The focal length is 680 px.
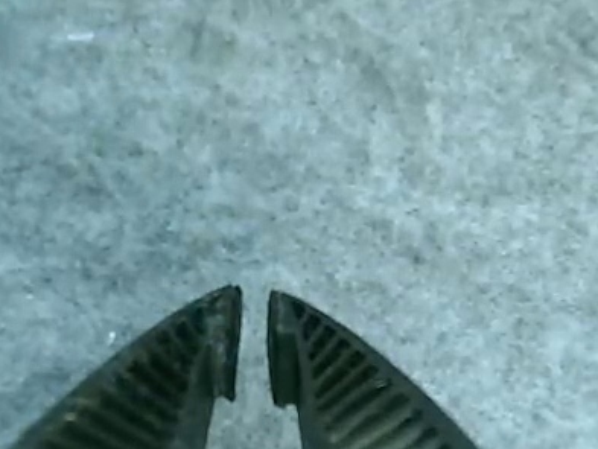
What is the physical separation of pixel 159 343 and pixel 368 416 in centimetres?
3.4

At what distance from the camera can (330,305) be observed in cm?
13.3

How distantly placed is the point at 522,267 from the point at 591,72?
0.044m

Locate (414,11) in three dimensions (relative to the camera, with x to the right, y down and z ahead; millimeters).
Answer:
(23, -43, 137)

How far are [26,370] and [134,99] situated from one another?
0.052 meters

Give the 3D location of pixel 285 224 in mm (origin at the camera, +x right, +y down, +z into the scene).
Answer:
(-3, 0, 132)

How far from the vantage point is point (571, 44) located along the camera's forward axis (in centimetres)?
14.2

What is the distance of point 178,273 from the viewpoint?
12.8 cm

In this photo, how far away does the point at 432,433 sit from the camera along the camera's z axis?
0.091 m

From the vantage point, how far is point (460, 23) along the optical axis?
5.44 inches

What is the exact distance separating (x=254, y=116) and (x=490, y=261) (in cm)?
5.5

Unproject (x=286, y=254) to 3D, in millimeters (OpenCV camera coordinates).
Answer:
(-2, 6, 132)

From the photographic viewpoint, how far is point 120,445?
0.088 metres

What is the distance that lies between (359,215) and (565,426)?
0.059 m

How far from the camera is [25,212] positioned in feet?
0.407

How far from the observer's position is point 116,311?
0.126 m

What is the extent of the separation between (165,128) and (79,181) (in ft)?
0.060

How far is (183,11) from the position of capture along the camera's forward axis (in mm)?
130
